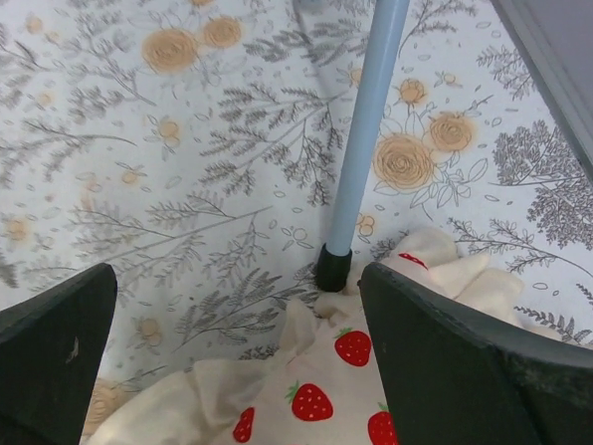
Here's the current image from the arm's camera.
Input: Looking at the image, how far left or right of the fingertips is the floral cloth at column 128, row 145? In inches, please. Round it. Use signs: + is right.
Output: -3
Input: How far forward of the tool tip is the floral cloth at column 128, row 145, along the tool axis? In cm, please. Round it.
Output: 14
